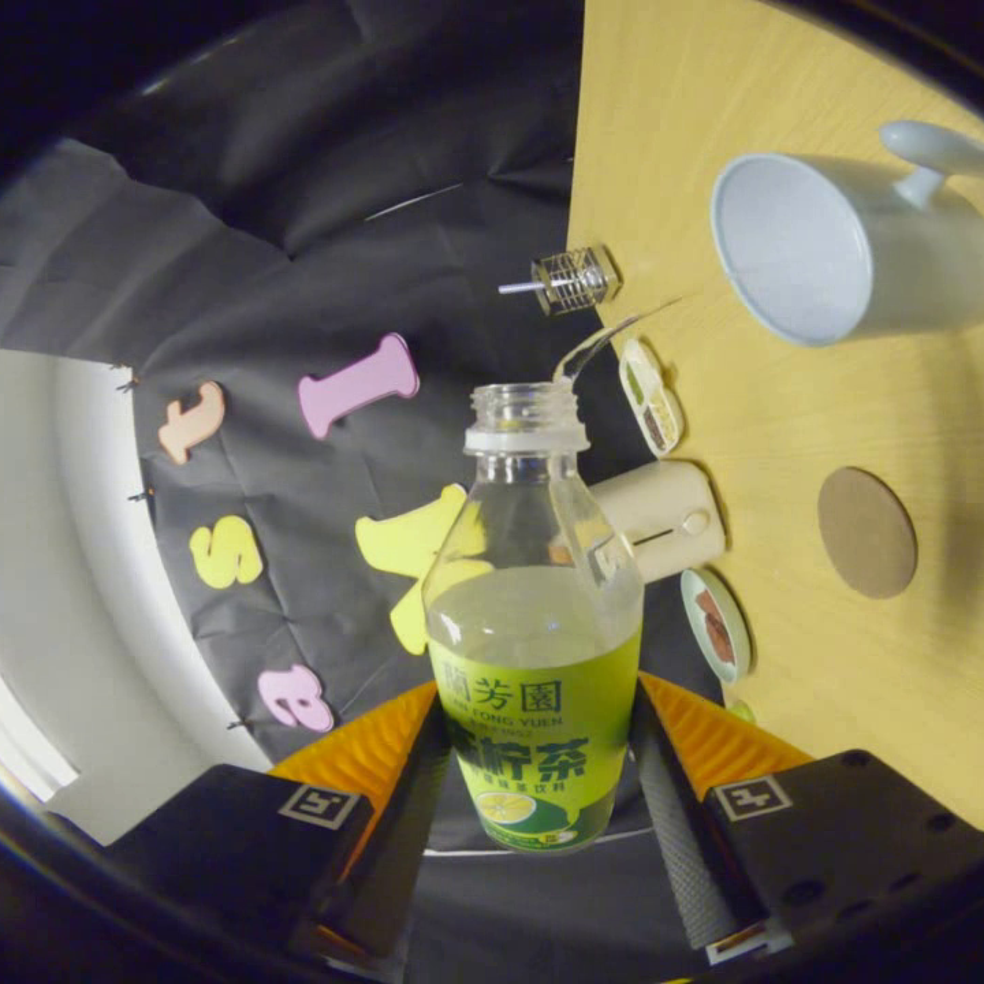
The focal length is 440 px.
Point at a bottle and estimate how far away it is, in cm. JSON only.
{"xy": [532, 578], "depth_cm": 9.5}
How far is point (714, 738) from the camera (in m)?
0.087
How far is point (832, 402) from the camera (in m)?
0.252
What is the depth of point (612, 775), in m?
0.109
